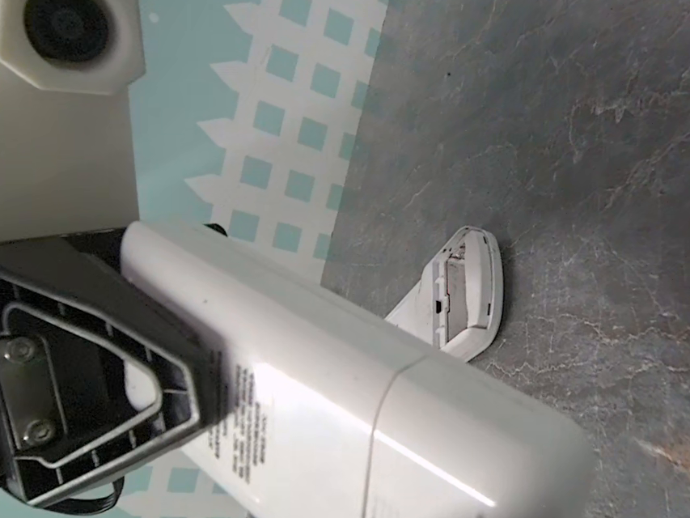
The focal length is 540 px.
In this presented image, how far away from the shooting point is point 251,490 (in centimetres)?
12.7

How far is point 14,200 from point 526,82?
21.2cm

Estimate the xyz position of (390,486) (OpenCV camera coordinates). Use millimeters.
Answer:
(8, 37, 93)

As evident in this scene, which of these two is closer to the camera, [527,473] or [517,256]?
[527,473]

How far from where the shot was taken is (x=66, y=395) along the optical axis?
168 millimetres

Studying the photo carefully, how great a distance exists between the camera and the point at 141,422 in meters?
0.14

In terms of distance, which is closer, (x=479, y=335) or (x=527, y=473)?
(x=527, y=473)

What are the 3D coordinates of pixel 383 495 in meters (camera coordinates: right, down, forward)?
(0.007, 0.039, 0.095)

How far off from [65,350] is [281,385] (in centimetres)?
8.1

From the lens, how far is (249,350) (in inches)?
4.70

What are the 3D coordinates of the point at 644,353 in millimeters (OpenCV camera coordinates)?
(94, 28, 154)

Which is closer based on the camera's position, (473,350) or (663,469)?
(663,469)

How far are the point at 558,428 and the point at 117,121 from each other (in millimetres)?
166

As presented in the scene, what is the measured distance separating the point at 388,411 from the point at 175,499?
0.71 meters

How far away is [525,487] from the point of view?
76 mm

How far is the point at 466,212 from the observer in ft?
0.99

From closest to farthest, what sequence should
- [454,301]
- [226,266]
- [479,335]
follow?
[226,266], [479,335], [454,301]

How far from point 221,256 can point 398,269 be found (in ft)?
0.87

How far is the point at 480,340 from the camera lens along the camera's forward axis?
24.0 cm

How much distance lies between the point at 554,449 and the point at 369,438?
32 millimetres

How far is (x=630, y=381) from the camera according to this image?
157mm

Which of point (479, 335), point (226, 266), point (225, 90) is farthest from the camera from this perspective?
point (225, 90)

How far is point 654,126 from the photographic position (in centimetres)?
16.9
